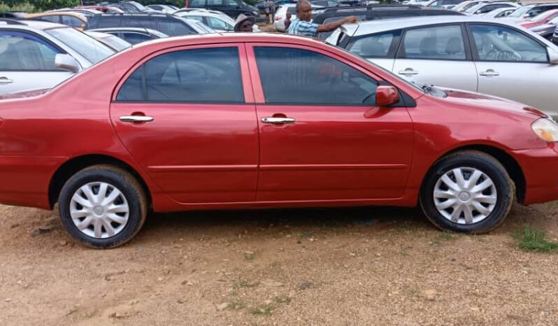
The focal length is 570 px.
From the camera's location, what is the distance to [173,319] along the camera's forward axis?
3.38 meters

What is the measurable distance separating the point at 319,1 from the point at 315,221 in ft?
91.2

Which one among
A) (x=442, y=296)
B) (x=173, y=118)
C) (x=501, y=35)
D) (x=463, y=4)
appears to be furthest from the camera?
(x=463, y=4)

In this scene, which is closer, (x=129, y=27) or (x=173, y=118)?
(x=173, y=118)

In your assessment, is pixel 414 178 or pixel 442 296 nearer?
pixel 442 296

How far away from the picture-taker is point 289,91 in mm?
4293

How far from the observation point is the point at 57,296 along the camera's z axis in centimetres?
372

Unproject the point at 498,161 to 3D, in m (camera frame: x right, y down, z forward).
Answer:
(1.72, -0.01, 4.43)

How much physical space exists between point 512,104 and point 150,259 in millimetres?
3124

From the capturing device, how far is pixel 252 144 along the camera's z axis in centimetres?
418

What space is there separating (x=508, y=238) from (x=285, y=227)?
1.75 metres

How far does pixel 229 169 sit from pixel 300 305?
48.3 inches

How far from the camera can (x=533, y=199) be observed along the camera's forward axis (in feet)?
14.5

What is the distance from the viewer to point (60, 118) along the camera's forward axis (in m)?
4.19

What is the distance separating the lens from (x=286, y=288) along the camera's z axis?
12.1 ft

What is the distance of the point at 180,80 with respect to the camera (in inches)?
169

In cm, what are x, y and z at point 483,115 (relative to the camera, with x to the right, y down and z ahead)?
(156, -36, 432)

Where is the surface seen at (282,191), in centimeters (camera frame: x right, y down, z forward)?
(3, 22, 432)

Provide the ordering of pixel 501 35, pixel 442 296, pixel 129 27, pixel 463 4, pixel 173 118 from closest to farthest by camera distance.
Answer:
pixel 442 296, pixel 173 118, pixel 501 35, pixel 129 27, pixel 463 4

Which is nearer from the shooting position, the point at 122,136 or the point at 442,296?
the point at 442,296

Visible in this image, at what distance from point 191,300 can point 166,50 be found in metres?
1.90

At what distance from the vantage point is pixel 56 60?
21.0 ft

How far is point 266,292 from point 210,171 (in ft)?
3.49
